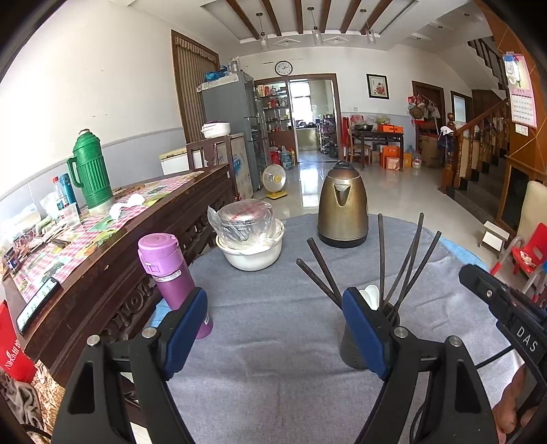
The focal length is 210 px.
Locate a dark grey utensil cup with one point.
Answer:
[352,347]

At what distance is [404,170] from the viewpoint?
3.378 metres

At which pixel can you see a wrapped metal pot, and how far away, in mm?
[251,239], 483 mm

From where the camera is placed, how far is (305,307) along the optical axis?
414 millimetres

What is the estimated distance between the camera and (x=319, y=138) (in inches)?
173.79

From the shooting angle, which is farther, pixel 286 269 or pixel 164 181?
pixel 164 181

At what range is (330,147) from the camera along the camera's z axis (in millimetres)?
4447

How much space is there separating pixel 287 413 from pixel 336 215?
0.470 meters

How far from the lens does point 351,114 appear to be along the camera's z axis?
370.7cm

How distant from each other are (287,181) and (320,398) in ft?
10.573

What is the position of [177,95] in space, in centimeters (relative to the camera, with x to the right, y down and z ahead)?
(-113.7, -165.7, 192.1)

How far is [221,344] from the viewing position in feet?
1.167

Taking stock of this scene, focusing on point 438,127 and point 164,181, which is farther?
point 438,127

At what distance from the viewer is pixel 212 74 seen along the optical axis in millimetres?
2138

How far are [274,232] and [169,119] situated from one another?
214.8cm

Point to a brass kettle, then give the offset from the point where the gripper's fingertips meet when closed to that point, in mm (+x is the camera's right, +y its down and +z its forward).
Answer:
(342,208), offset (182, -101, 396)

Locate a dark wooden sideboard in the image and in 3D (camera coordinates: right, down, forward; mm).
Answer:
(113, 246), at (-323, 25, 335)

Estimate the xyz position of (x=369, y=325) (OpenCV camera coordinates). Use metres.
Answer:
(0.043, 0.041, 0.080)

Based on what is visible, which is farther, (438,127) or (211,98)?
(438,127)

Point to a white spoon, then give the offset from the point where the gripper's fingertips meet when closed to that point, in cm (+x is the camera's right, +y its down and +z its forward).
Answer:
(371, 295), offset (14.1, 5.4, 13.7)

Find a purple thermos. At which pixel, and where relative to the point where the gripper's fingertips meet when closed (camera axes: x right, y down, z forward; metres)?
(171, 277), offset (-0.154, 0.031, 0.158)

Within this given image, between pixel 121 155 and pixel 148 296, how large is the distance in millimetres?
1448

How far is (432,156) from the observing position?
10.988 ft
